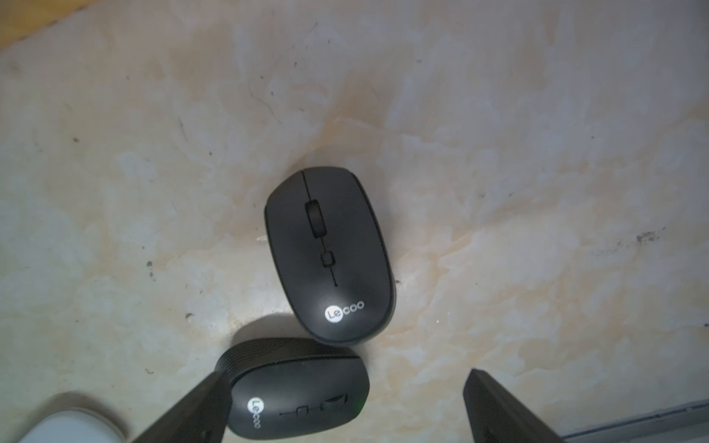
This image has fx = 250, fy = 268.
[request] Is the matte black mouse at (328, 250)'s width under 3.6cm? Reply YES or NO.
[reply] NO.
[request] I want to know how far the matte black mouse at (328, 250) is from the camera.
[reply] 11.8cm from the camera.
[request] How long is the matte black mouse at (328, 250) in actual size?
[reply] close to 8.5cm
